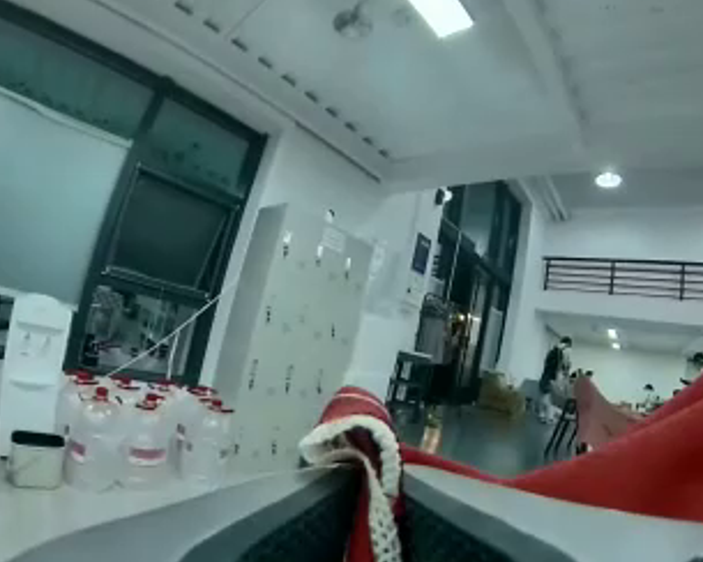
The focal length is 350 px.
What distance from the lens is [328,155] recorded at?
3062 millimetres

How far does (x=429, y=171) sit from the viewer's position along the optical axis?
314.8cm

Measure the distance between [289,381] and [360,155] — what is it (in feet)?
7.090

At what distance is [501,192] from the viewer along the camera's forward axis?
590.5cm

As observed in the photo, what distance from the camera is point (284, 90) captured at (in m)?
2.575

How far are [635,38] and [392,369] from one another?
298.4cm

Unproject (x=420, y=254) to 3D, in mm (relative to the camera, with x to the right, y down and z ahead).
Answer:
(826, -321, 4085)

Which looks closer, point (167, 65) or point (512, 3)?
point (512, 3)

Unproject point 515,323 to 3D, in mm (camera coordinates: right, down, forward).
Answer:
(2846, 738, 5638)

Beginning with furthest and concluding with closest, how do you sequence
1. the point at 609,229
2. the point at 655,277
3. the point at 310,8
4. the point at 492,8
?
the point at 609,229 > the point at 655,277 > the point at 310,8 > the point at 492,8

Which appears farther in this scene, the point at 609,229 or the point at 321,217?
the point at 609,229

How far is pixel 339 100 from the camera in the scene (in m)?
2.684

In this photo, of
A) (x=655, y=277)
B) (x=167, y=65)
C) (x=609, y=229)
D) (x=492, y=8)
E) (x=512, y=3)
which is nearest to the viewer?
(x=512, y=3)

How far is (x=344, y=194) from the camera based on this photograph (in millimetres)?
3224

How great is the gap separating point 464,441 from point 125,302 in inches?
128.18

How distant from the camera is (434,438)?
3.095 metres

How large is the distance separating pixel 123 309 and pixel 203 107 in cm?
168.2

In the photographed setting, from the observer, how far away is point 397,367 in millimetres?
3769

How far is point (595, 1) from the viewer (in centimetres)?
124.5

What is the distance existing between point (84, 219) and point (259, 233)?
4.020ft

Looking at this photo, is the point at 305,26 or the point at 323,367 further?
the point at 323,367

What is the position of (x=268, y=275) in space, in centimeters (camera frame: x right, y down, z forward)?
(-53.6, -3.8, 220.8)

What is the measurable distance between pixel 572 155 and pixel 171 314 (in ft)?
10.711
